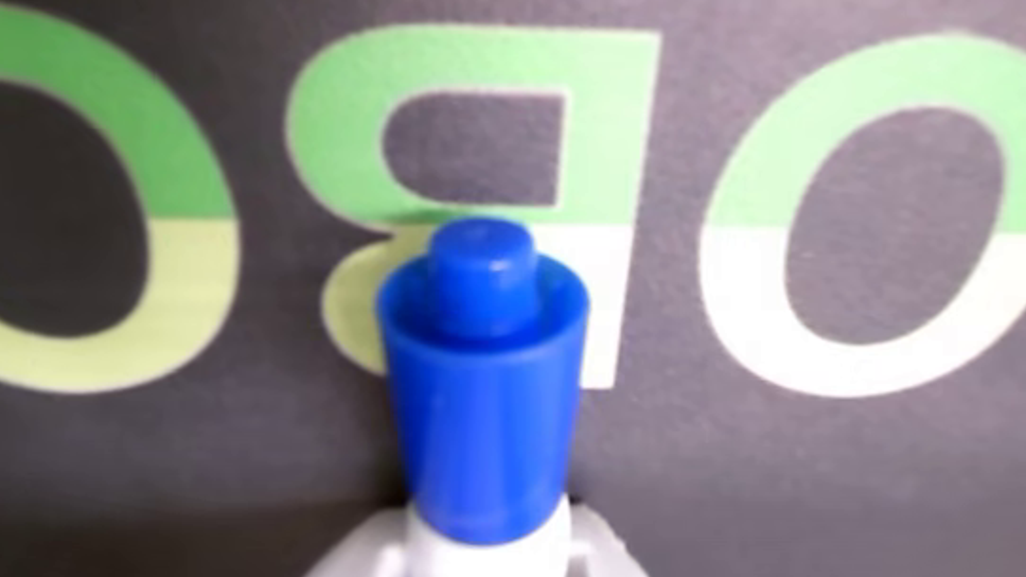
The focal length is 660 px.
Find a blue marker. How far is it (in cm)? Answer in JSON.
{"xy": [483, 318], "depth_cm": 5.4}
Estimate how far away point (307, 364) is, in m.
0.070
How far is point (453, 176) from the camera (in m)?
0.062
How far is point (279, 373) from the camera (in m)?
0.071
